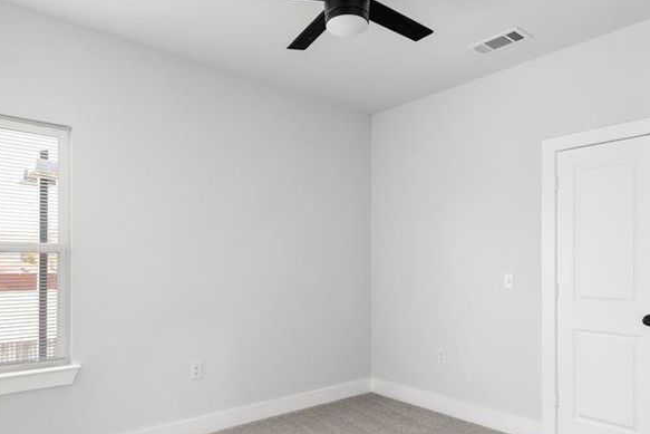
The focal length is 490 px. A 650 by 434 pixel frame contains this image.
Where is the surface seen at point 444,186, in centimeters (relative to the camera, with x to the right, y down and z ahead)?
(101, -24, 413)

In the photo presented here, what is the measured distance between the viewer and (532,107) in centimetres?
355

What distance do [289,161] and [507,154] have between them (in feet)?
5.73

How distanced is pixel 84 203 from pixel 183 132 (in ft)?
2.84

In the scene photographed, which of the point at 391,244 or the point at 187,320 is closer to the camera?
the point at 187,320

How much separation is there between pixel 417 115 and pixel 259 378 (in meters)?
2.64

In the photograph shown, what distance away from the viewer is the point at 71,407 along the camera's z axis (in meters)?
2.93

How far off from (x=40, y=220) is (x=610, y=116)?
3.59 meters

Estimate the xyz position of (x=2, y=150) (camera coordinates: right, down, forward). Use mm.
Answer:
(-1857, -374, 2895)

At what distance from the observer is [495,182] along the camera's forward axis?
3752 millimetres

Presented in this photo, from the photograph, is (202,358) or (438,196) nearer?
(202,358)

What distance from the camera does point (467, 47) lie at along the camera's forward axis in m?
3.39

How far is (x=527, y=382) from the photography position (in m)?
3.41

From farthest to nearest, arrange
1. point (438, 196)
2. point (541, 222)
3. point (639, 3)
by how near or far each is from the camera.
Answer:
point (438, 196) > point (541, 222) > point (639, 3)

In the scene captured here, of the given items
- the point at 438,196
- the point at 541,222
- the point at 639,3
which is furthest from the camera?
the point at 438,196

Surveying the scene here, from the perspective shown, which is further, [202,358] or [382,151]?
[382,151]

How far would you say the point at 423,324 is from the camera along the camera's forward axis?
165 inches

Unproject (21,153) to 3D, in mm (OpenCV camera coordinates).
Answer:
(-1788, -363, 2957)

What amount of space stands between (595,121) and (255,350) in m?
2.93

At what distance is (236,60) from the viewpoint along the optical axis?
3.67 metres

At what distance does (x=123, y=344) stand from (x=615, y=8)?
363 cm

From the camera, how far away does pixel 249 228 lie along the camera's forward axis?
153 inches

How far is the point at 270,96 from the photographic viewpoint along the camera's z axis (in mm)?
4120
